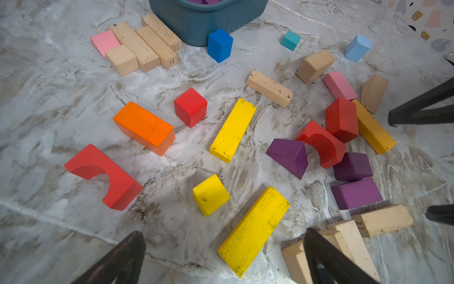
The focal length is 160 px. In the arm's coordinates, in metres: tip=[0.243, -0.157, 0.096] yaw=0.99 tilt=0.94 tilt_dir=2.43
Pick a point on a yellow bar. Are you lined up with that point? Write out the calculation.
Yellow bar: pixel (240, 249)
Spot straight below the gripper: (210, 234)
Gap right in the image ≈ 0.028 m
Gap up in the image ≈ -0.012 m
Image right, in the arm's axes = (cos(yaw), sin(yaw)) = (cos(0.99), sin(0.99)) = (0.549, 0.836)
Image up, in the arm's axes = (-sin(yaw), cos(yaw)) = (-0.836, 0.549)
Move = gap right * image right + gap up * image up = 0.028 * (0.549, 0.836) + (-0.012) * (-0.836, 0.549) = (0.025, 0.017) m
Target = tip + move = (0.243, -0.157) + (0.025, 0.017) = (0.268, -0.140) m
Distance to move = sqrt(0.025^2 + 0.017^2) = 0.030 m
Lined up (within 0.02 m)? 0.030 >= 0.02, so no
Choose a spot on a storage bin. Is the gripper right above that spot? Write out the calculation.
Storage bin: pixel (193, 20)
Spot straight below the gripper: (210, 234)
Gap right in the image ≈ -0.040 m
Gap up in the image ≈ 0.255 m
Image right, in the arm's axes = (cos(yaw), sin(yaw)) = (cos(0.99), sin(0.99)) = (0.549, 0.836)
Image up, in the arm's axes = (-sin(yaw), cos(yaw)) = (-0.836, 0.549)
Move = gap right * image right + gap up * image up = -0.040 * (0.549, 0.836) + 0.255 * (-0.836, 0.549) = (-0.235, 0.107) m
Target = tip + move = (0.243, -0.157) + (-0.235, 0.107) = (0.008, -0.050) m
Distance to move = sqrt((-0.235)^2 + 0.107^2) = 0.258 m
Lined up (within 0.02 m)? 0.258 >= 0.02, so no
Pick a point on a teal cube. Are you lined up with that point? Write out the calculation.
Teal cube: pixel (290, 40)
Spot straight below the gripper: (210, 234)
Gap right in the image ≈ 0.140 m
Gap up in the image ≈ 0.307 m
Image right, in the arm's axes = (cos(yaw), sin(yaw)) = (cos(0.99), sin(0.99)) = (0.549, 0.836)
Image up, in the arm's axes = (-sin(yaw), cos(yaw)) = (-0.836, 0.549)
Move = gap right * image right + gap up * image up = 0.140 * (0.549, 0.836) + 0.307 * (-0.836, 0.549) = (-0.180, 0.286) m
Target = tip + move = (0.243, -0.157) + (-0.180, 0.286) = (0.063, 0.129) m
Distance to move = sqrt((-0.180)^2 + 0.286^2) = 0.338 m
Lined up (within 0.02 m)? 0.338 >= 0.02, so no
